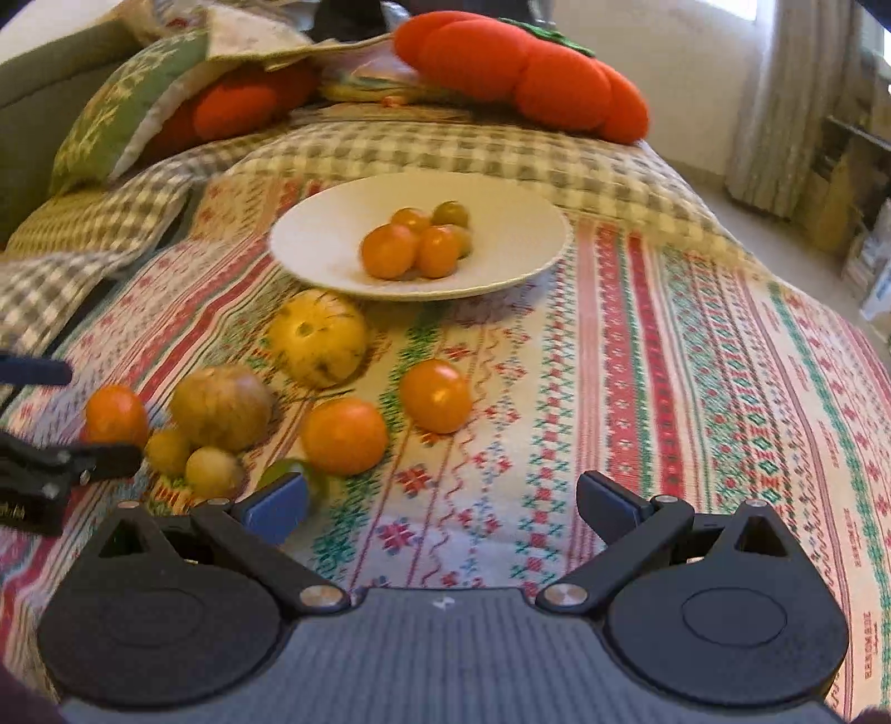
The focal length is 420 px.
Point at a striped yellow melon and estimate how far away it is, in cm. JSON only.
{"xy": [321, 336], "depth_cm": 19.8}
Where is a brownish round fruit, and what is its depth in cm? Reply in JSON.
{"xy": [221, 407], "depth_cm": 16.7}
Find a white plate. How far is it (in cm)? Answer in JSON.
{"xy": [512, 245], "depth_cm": 28.4}
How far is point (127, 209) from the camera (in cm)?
32.9
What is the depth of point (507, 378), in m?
0.223
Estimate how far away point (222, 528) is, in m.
0.074
